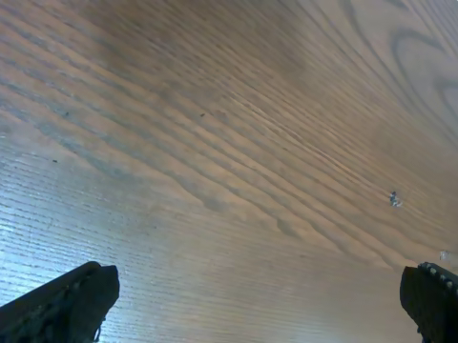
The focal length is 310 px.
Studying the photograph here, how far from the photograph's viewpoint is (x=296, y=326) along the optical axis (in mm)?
336

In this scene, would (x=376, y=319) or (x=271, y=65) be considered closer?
(x=271, y=65)

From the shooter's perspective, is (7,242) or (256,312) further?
(256,312)

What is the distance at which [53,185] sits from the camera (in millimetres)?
224

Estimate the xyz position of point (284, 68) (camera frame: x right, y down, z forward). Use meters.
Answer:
(0.051, -0.094, 0.280)

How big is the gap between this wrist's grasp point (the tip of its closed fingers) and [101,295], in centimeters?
4.7

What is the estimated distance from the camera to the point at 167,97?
9.60 inches

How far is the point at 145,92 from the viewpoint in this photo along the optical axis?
0.778 feet

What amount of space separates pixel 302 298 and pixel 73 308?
0.977 ft

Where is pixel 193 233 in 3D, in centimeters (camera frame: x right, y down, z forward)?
(-2.9, 5.4, 27.0)

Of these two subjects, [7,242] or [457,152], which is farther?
[457,152]

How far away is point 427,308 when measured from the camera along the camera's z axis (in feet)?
0.266

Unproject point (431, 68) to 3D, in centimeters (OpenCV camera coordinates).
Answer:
(25.5, -12.9, 36.3)

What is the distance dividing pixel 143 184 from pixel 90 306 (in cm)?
16.1

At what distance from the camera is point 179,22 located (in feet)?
0.783

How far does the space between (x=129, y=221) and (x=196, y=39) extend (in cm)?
15.1

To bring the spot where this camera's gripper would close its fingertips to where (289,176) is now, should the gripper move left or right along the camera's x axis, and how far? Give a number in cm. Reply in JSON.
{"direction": "right", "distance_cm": 5.1}

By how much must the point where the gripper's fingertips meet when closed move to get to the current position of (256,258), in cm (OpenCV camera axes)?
(1.8, 5.1, 20.5)

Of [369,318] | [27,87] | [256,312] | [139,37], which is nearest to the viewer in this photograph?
[27,87]

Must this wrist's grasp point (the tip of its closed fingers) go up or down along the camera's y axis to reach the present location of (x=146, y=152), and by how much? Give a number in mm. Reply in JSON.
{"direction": "up", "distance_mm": 48}

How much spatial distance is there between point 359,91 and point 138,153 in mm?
234

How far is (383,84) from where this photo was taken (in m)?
0.333

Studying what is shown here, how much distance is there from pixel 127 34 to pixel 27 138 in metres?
0.095

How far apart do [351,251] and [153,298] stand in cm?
22.6

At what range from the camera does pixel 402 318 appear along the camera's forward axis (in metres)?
0.418

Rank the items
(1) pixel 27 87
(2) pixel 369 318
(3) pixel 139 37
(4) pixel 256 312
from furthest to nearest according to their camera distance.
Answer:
(2) pixel 369 318 → (4) pixel 256 312 → (3) pixel 139 37 → (1) pixel 27 87

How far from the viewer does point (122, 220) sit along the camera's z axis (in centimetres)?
24.5
